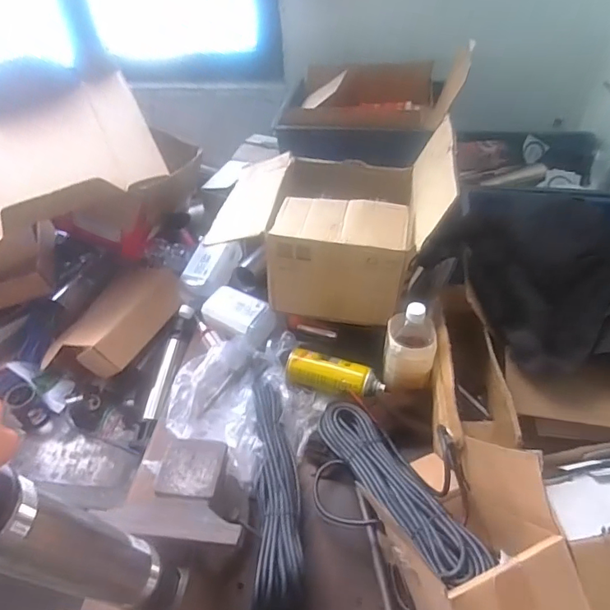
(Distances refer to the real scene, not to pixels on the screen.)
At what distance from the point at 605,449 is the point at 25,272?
4.091ft

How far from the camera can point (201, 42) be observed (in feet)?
4.956

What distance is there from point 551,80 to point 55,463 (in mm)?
1622

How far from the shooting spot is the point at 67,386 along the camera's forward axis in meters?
1.125

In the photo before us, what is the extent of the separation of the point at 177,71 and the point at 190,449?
127.7cm

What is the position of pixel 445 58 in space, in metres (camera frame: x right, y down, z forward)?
(0.431, -0.753, 1.479)

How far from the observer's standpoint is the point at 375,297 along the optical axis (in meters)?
0.929

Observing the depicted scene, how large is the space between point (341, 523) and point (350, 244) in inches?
17.87

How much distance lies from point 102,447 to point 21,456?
7.11 inches

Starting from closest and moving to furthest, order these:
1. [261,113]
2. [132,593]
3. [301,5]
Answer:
[132,593]
[301,5]
[261,113]

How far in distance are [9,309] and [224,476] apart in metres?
0.773

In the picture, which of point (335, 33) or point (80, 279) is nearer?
point (80, 279)

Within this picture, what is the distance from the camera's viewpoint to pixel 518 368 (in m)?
0.826

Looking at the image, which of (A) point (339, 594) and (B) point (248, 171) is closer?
(A) point (339, 594)

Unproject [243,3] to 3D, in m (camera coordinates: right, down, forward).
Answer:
(-0.191, -0.940, 1.509)

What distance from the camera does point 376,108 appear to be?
4.020 ft

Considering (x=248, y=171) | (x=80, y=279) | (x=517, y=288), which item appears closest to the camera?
(x=517, y=288)

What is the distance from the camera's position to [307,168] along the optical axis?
106.1 centimetres

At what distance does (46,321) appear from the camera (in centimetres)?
115.4

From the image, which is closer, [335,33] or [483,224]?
[483,224]

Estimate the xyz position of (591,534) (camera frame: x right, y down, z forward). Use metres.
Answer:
(0.421, 0.338, 0.711)

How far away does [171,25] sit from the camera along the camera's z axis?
1.493 meters

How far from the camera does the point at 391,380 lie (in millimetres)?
886
